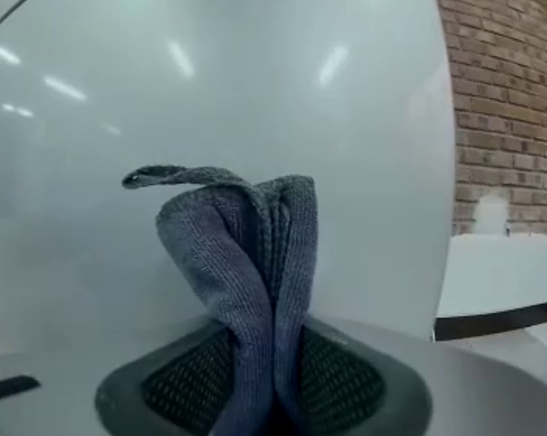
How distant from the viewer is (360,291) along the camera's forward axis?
11.5 cm

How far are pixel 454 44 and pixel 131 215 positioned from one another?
102.5 centimetres

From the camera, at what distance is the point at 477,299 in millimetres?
617

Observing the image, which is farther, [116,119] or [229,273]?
[116,119]

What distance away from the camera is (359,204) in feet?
0.351

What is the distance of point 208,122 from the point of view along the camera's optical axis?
10.6 cm

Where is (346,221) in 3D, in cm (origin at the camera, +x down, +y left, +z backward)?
(0.2, -3.4, -10.8)

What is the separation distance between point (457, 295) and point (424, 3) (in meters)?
0.822

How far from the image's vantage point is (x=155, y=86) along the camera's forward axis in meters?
0.106

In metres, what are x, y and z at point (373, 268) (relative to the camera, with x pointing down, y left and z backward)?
(0.025, -0.048, -0.110)

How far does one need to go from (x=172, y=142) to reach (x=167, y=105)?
21 millimetres

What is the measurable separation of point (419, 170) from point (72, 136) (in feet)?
0.646

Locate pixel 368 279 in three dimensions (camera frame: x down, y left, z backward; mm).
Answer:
(31, -46, -110)

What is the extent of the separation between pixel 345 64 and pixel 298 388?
0.153 m

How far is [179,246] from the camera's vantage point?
89mm

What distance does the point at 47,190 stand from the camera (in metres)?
0.117

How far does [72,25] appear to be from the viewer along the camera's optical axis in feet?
0.341

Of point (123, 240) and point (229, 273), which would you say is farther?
point (123, 240)

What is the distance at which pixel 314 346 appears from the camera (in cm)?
8.7

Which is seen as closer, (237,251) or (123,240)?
(237,251)

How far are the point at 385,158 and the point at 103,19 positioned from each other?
0.195m
